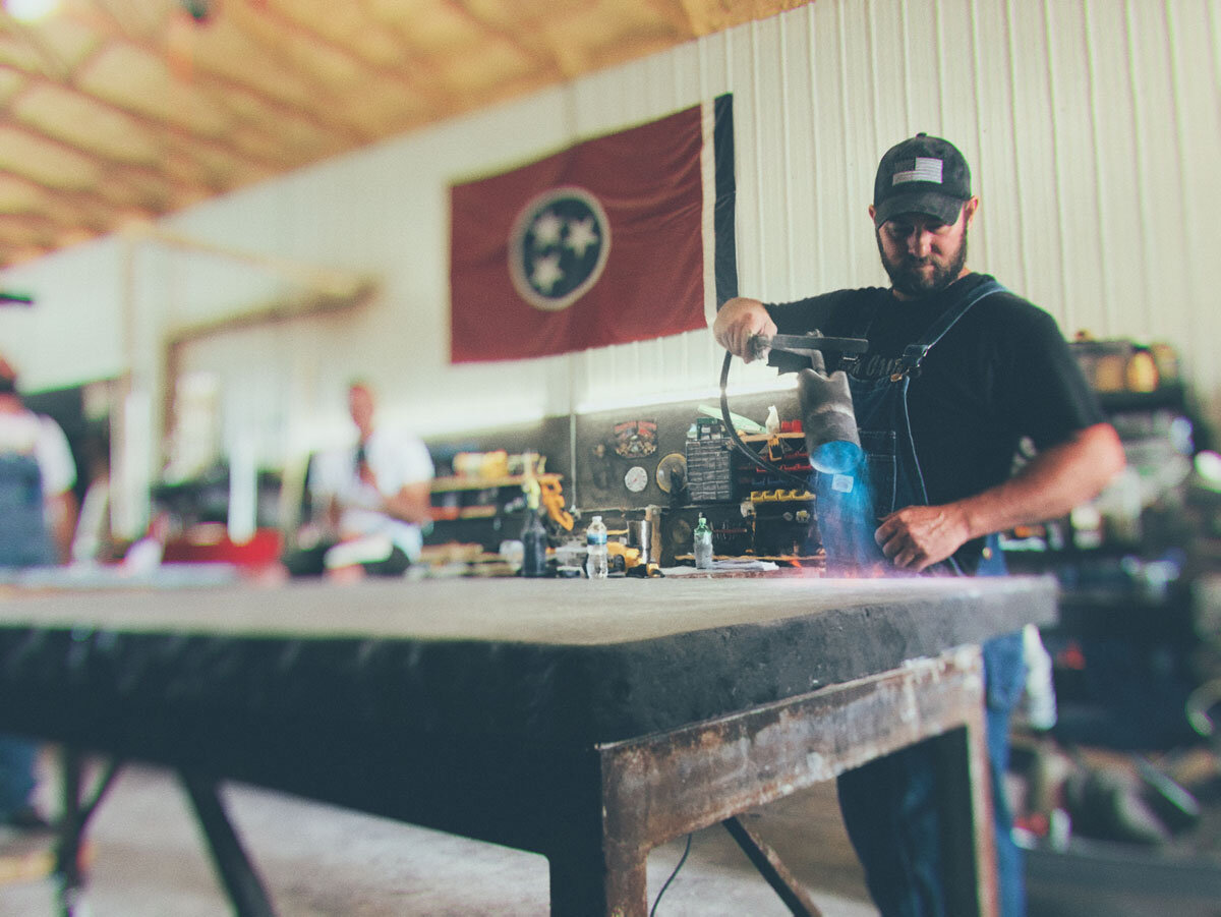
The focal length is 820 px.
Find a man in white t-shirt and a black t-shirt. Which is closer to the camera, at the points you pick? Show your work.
Man in white t-shirt: at (371, 497), depth ≈ 397.4 cm
Black t-shirt: at (961, 377), depth ≈ 152.1 cm
Comparison: 152.1 < 397.4
Answer: black t-shirt
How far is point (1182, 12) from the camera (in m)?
1.47
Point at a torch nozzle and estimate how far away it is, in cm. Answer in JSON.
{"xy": [828, 420], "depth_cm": 155.0}
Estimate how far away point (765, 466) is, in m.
1.63
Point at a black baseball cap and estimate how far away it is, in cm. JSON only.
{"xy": [921, 179], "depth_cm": 151.4}
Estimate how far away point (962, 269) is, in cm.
151.3
